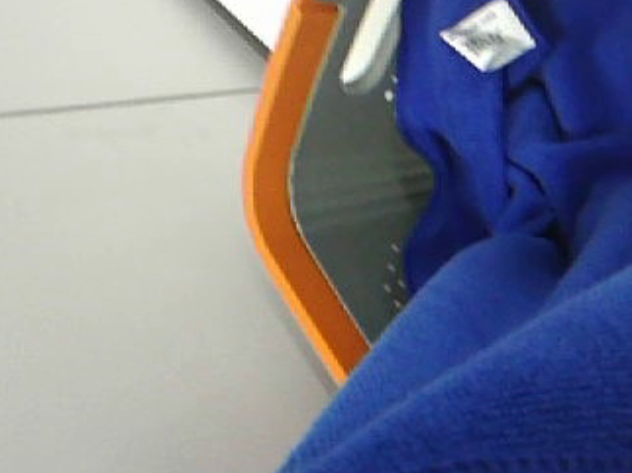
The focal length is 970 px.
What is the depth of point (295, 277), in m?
0.502
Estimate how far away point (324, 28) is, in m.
0.465
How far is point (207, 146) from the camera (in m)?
0.724
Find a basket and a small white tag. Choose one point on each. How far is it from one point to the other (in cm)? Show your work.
Basket: pixel (285, 265), depth ≈ 50.5 cm
Small white tag: pixel (489, 36), depth ≈ 44.6 cm
Offset across the image ≈ 13.7 cm
Depth offset = 50.5 − 44.6 = 5.9 cm
Straight-line distance = √(offset across the image² + depth offset²) = √(13.7² + 5.9²) = 14.9 cm
